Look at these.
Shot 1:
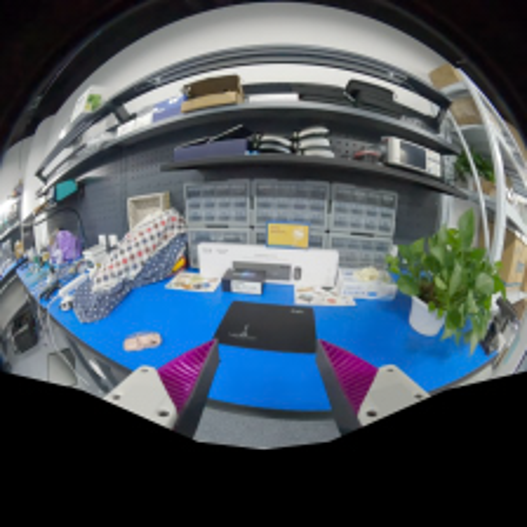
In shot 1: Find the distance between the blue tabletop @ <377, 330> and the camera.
506 millimeters
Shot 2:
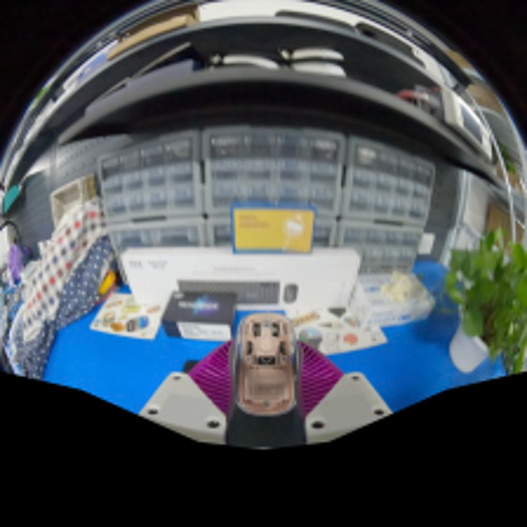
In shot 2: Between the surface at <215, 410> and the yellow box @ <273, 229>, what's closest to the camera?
the surface at <215, 410>
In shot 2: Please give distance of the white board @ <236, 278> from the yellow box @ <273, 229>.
131 millimeters
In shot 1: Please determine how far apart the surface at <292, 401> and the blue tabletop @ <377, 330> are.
334 millimeters
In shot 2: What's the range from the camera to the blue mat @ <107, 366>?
282 millimeters
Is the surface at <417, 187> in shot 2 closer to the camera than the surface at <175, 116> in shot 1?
yes
